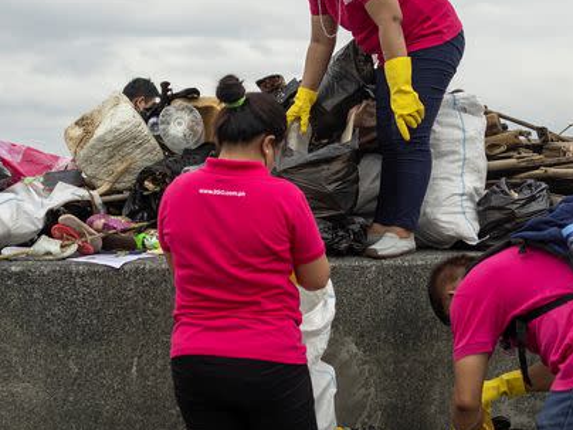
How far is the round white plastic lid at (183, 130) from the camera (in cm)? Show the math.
Edge pixels: (180, 100), (180, 154)
Actual size ≈ 29.3 cm
Size in the image = 154 − 100 = 54 px
Focal length ≈ 930 px
Depth = focal length × actual size ÷ size in the image = 930 × 29.3 ÷ 54 = 504.6 cm
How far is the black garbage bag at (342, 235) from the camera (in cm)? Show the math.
Edge pixels: (317, 225), (368, 225)
Actual size ≈ 22.3 cm
Size in the image = 368 − 317 = 51 px
Depth = focal length × actual size ÷ size in the image = 930 × 22.3 ÷ 51 = 406.6 cm
